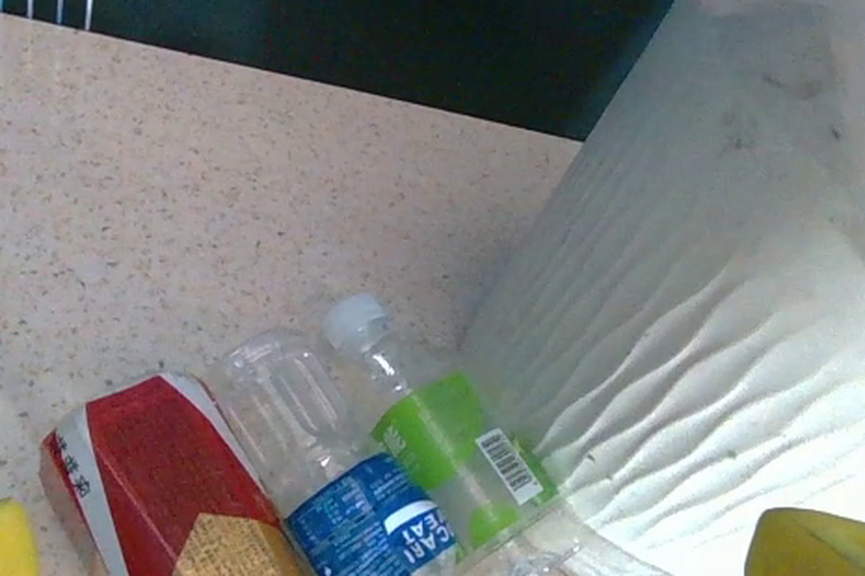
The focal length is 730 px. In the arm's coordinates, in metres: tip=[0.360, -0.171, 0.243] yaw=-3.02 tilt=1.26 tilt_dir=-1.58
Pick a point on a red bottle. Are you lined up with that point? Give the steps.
Red bottle: at (185, 549)
Where the gripper would land, going straight down: below the picture
Offset right in the picture ≈ -0.007 m
Offset up in the picture ≈ 0.062 m
Picture right, in the arm's axes = (cos(yaw), sin(yaw)) = (cos(-3.02), sin(-3.02)) = (-0.993, -0.121)
Picture up, in the arm's axes = (-sin(yaw), cos(yaw)) = (0.121, -0.993)
Move = offset right × picture right + offset up × picture up = -0.007 × (-0.993, -0.121) + 0.062 × (0.121, -0.993) = (0.014, -0.061) m
Target = tip + move = (0.360, -0.171) + (0.014, -0.061) = (0.374, -0.232) m
Distance to move = √(0.014² + (-0.061)²) = 0.063 m
Lined up (within 0.02 m)? 0.063 ≥ 0.02, so no
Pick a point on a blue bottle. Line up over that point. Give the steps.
Blue bottle: at (365, 524)
Where the gripper would land, going straight down: below the picture
Offset right in the picture ≈ 0.059 m
Offset up in the picture ≈ 0.084 m
Picture right, in the arm's axes = (cos(yaw), sin(yaw)) = (cos(-3.02), sin(-3.02)) = (-0.993, -0.121)
Picture up, in the arm's axes = (-sin(yaw), cos(yaw)) = (0.121, -0.993)
Move = offset right × picture right + offset up × picture up = 0.059 × (-0.993, -0.121) + 0.084 × (0.121, -0.993) = (-0.048, -0.091) m
Target = tip + move = (0.360, -0.171) + (-0.048, -0.091) = (0.312, -0.262) m
Distance to move = √((-0.048)² + (-0.091)²) = 0.103 m
Lined up to begin with (within 0.02 m)? 0.103 ≥ 0.02, so no
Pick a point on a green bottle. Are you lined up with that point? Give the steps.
Green bottle: at (458, 456)
Where the gripper would land, going straight down: below the picture
Offset right in the picture ≈ 0.102 m
Offset up in the picture ≈ 0.125 m
Picture right, in the arm's axes = (cos(yaw), sin(yaw)) = (cos(-3.02), sin(-3.02)) = (-0.993, -0.121)
Picture up, in the arm's axes = (-sin(yaw), cos(yaw)) = (0.121, -0.993)
Move = offset right × picture right + offset up × picture up = 0.102 × (-0.993, -0.121) + 0.125 × (0.121, -0.993) = (-0.086, -0.136) m
Target = tip + move = (0.360, -0.171) + (-0.086, -0.136) = (0.274, -0.307) m
Distance to move = √((-0.086)² + (-0.136)²) = 0.161 m
Lined up (within 0.02 m)? 0.161 ≥ 0.02, so no
